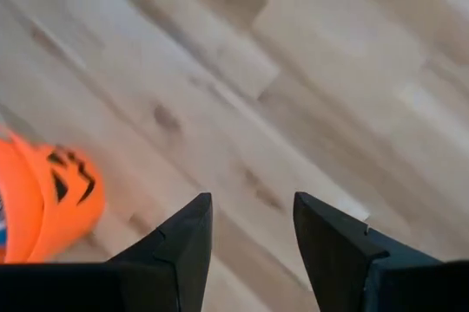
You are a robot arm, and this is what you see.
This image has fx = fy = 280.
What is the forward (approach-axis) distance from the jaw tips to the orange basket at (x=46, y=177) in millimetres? 114 mm or so.
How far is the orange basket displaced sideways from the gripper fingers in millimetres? 162 mm to the left or so.
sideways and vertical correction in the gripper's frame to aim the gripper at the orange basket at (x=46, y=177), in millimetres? You'd move 162 mm to the left and 42 mm down.
